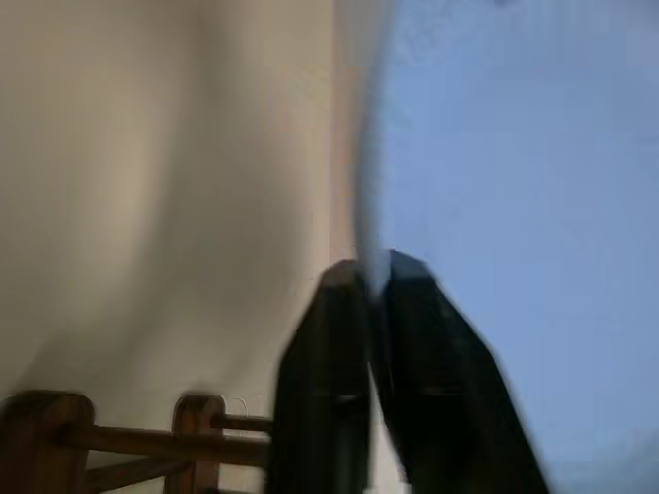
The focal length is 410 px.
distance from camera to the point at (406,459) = 6.8 cm.
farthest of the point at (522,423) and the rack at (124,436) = The rack at (124,436).
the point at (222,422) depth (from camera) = 23.0 cm.
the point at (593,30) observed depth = 13.7 cm.
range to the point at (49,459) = 14.4 cm.
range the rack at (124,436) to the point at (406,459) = 12.4 cm.
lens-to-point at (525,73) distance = 13.1 cm.
